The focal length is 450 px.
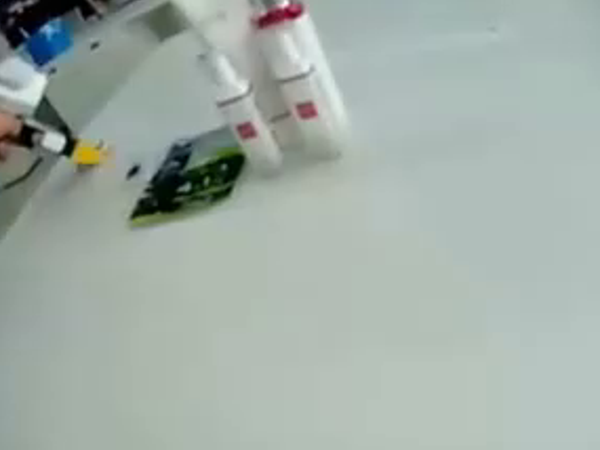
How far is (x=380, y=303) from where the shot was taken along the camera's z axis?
0.25 meters

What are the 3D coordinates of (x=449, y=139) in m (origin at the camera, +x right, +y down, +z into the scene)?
(0.123, -0.073, 0.345)

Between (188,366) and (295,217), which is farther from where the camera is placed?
(295,217)

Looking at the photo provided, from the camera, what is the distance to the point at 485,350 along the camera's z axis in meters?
0.20

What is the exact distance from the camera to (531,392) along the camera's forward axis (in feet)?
0.59

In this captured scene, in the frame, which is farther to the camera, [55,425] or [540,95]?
[540,95]

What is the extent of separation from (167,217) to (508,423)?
1.071 ft

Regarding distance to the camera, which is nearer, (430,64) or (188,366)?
(188,366)

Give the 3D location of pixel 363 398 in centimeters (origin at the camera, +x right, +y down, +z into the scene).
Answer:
(3.4, 8.4, 20.7)

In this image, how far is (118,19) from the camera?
8.941 feet

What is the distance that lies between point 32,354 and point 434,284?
32.8 cm

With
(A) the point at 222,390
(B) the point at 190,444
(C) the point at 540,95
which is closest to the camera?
(B) the point at 190,444

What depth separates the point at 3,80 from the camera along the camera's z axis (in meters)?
0.46

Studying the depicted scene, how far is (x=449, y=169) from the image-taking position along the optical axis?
0.32 metres

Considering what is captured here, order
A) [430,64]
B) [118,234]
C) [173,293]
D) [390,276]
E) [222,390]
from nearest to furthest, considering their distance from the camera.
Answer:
[222,390] < [390,276] < [173,293] < [118,234] < [430,64]

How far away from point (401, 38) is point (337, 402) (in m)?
0.49

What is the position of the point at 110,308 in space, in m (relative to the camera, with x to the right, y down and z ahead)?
(-0.152, 0.064, 0.328)

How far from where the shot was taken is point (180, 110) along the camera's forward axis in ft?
1.99

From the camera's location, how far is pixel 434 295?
24.0cm

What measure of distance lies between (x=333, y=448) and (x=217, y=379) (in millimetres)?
85

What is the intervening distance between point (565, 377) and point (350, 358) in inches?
4.56

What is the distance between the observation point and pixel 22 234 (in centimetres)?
52.5

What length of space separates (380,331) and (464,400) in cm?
6.2
